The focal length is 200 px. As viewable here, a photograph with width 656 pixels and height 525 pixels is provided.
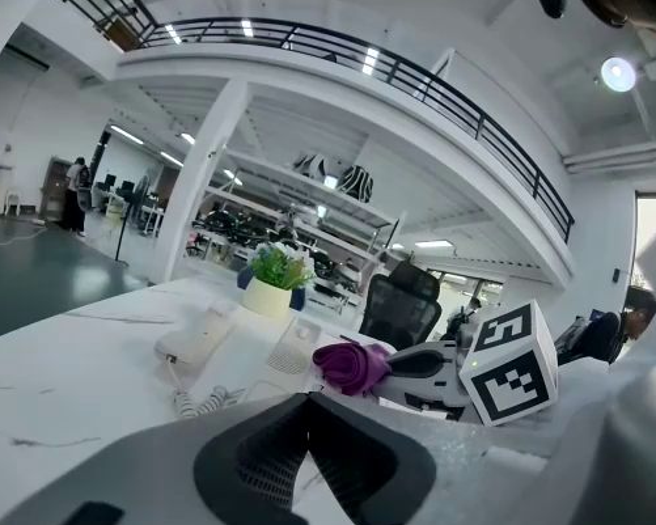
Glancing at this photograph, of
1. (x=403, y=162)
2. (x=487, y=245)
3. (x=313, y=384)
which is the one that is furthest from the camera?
(x=487, y=245)

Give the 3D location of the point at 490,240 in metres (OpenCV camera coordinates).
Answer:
(2.868, -0.473, 3.062)

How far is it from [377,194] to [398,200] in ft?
1.384

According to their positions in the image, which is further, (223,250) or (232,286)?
(223,250)

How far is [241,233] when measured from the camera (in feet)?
5.821

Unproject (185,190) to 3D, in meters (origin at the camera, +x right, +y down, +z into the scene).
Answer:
(-1.369, -0.755, 1.640)

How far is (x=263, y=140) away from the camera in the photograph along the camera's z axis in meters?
3.464

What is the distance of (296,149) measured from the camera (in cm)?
346.7

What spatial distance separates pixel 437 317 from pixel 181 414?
4.656 feet

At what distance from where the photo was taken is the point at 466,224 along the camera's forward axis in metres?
2.840

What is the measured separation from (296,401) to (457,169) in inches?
98.70

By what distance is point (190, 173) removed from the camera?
1.635 m

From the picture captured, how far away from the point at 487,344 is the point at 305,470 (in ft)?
0.640

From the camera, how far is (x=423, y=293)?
4.055 feet

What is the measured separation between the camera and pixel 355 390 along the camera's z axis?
0.200 m

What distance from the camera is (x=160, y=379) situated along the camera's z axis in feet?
0.489

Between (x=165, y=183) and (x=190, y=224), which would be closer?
(x=190, y=224)

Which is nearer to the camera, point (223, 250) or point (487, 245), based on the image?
point (223, 250)

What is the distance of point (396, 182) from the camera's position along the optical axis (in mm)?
3110

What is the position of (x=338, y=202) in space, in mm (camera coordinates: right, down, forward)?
(116, -646, 2115)

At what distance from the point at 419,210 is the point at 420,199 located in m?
0.419

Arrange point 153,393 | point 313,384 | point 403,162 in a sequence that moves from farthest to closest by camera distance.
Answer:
point 403,162
point 313,384
point 153,393

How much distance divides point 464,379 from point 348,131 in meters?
2.943
